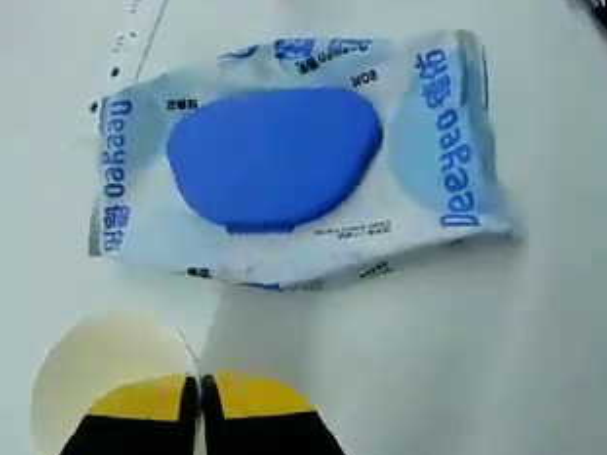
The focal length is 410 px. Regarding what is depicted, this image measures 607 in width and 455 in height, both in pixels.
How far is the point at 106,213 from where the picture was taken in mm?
222

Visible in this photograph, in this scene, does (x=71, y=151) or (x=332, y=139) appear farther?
(x=71, y=151)

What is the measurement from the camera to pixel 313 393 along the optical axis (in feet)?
0.60

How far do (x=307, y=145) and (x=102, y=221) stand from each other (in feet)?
0.42

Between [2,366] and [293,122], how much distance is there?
31.3 centimetres

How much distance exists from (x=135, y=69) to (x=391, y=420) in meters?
0.29

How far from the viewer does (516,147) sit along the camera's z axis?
17.1 cm

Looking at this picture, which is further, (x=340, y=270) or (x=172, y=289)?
(x=172, y=289)

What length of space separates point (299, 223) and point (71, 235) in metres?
0.18

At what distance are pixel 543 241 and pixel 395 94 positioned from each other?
3.86 inches

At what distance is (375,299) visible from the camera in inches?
7.24

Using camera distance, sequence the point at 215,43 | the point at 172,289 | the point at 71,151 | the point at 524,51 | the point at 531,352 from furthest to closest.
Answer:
the point at 71,151
the point at 215,43
the point at 172,289
the point at 524,51
the point at 531,352

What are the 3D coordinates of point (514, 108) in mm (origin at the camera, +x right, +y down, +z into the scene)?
(104, -52, 174)

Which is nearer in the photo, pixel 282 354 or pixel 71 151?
pixel 282 354

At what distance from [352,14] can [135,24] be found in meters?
0.19

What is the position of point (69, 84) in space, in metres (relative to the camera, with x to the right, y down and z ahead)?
(-0.209, -0.128, 0.315)

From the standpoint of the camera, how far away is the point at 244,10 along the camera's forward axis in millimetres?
249

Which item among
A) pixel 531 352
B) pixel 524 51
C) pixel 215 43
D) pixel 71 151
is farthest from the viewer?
pixel 71 151

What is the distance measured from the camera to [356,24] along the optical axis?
215mm

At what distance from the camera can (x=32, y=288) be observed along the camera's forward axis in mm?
276

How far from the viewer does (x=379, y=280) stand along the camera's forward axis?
18.5 cm

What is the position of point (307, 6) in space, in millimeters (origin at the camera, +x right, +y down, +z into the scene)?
(8, -134, 231)

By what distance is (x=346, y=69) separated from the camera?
20.2cm
